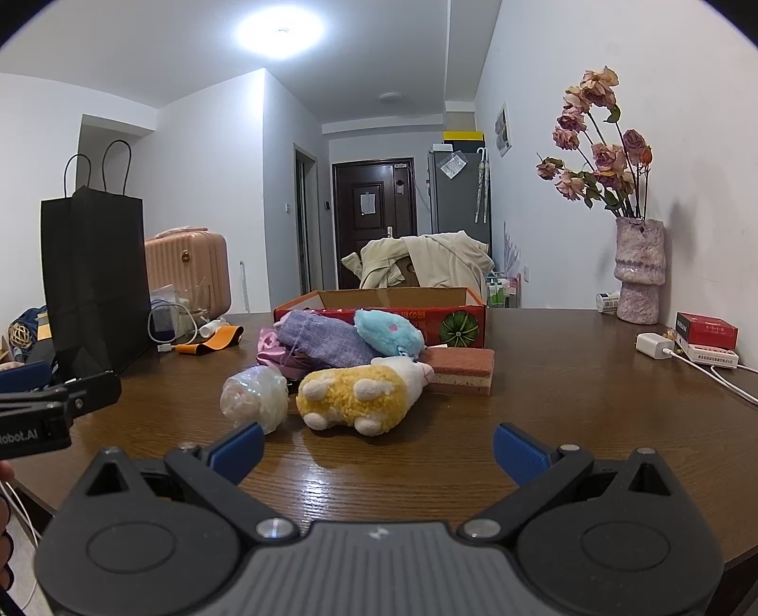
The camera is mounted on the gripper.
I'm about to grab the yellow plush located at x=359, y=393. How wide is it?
0.060 m
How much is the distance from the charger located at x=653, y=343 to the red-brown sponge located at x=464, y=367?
0.333 m
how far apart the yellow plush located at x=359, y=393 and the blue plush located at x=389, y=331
0.113 m
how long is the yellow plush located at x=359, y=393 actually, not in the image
0.116 m
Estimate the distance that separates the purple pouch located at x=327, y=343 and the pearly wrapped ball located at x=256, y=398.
0.122 m
